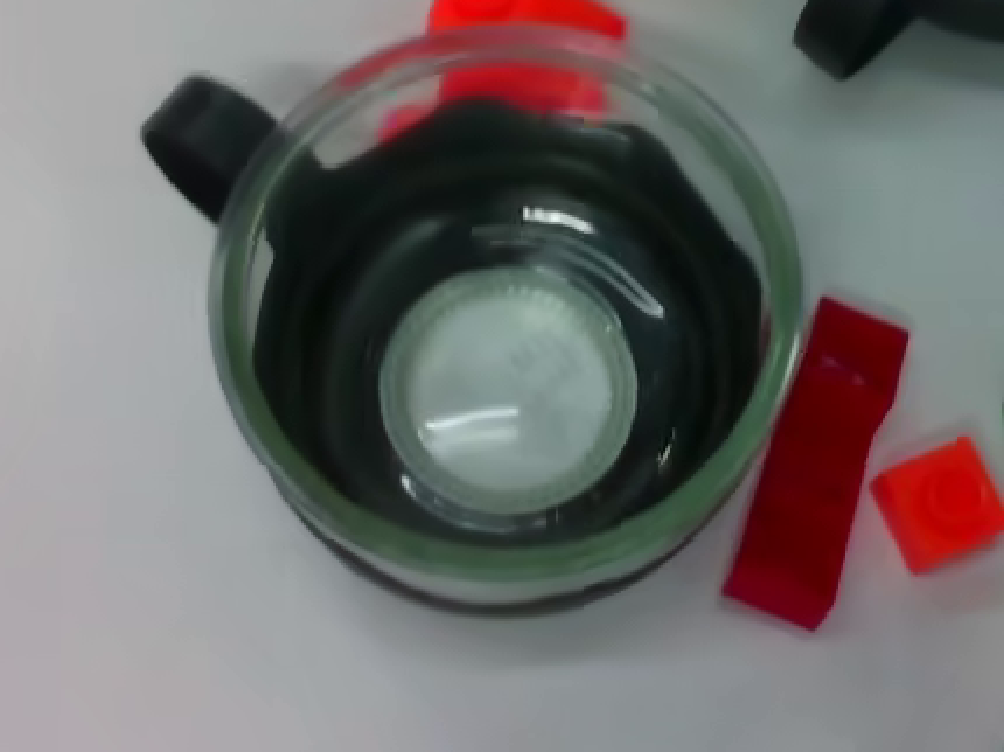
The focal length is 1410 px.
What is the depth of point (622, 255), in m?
0.225
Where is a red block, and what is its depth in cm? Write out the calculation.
Position in the image: (942, 505)
Edges: (892, 529), (994, 481)
Span in the image = √((994 - 892)² + (529 - 481)²) = 113 px
Real span ≈ 1.8 cm
Depth = focal length × real span / span in the image = 1410 × 1.8 / 113 = 22.5 cm
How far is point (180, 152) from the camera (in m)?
0.215
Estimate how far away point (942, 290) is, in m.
0.244
